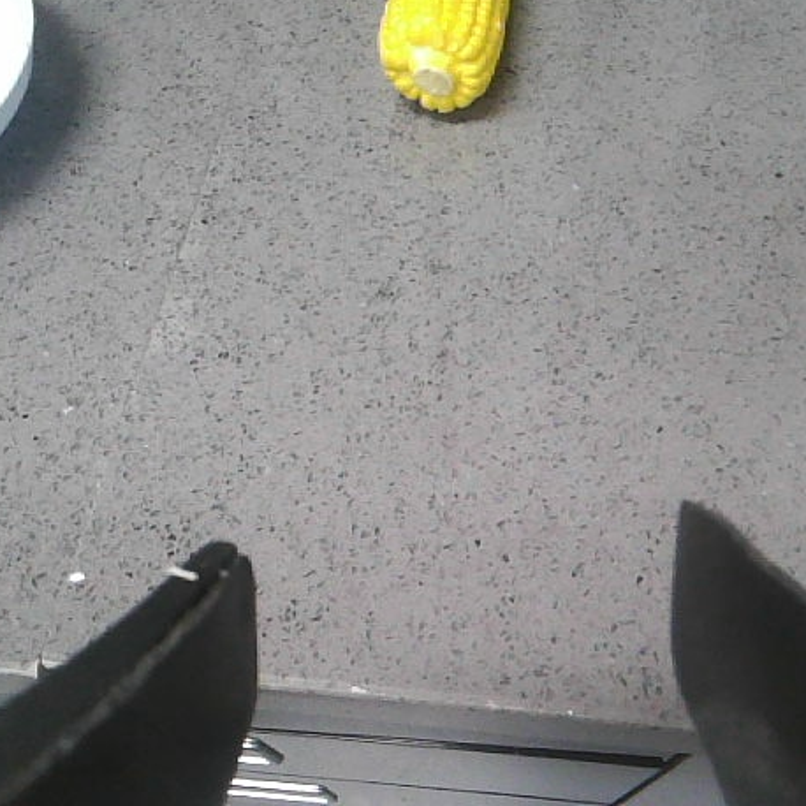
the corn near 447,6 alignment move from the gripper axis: left 0.7 cm, up 8.3 cm
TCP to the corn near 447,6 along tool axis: 28.8 cm
